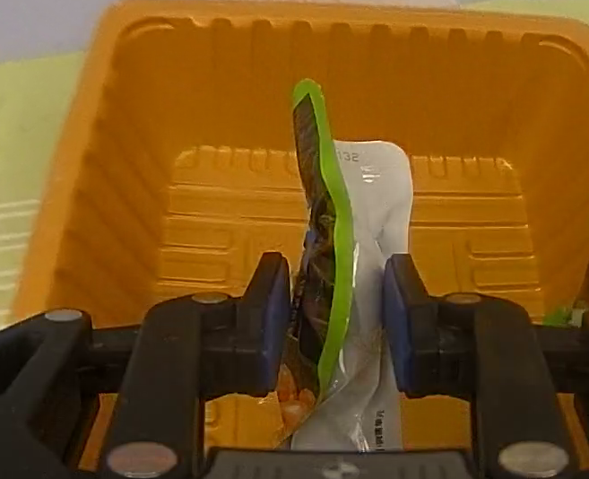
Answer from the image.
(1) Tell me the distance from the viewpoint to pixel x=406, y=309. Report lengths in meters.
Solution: about 0.115 m
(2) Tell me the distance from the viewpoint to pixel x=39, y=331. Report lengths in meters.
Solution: about 0.093 m
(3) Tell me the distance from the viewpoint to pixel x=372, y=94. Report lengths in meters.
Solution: about 0.276 m
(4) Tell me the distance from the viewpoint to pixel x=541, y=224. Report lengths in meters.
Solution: about 0.271 m
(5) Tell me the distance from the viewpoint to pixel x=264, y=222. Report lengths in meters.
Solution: about 0.279 m
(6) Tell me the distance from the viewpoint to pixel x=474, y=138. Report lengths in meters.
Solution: about 0.291 m
